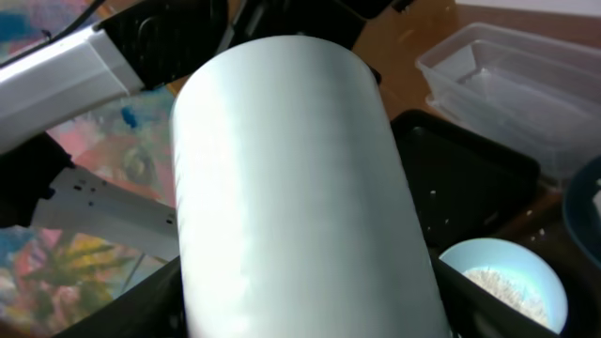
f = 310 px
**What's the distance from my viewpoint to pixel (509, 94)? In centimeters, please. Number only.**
54.0

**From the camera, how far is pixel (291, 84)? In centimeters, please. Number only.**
7.9

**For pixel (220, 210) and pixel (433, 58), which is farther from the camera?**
pixel (433, 58)

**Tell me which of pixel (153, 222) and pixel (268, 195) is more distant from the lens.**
pixel (153, 222)

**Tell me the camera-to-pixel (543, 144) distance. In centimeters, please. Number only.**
35.9

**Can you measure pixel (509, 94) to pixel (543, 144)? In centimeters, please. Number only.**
22.6

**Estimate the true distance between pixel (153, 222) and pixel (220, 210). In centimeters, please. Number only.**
34.5

